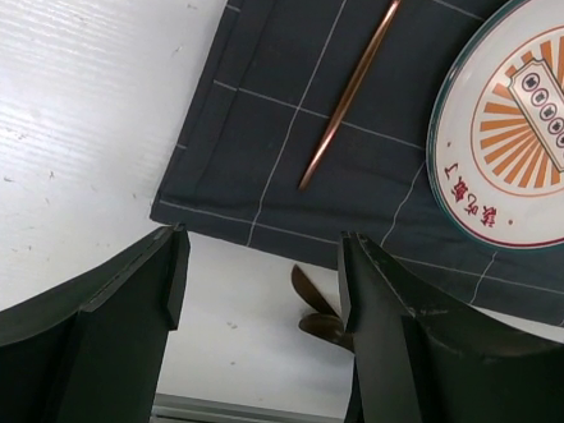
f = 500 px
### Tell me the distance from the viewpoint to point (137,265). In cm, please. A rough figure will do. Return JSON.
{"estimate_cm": 11}

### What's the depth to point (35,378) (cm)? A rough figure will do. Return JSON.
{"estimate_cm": 7}

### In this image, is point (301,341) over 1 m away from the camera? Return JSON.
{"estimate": false}

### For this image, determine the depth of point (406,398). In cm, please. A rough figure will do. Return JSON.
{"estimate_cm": 8}

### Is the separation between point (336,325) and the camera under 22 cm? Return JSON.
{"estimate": false}

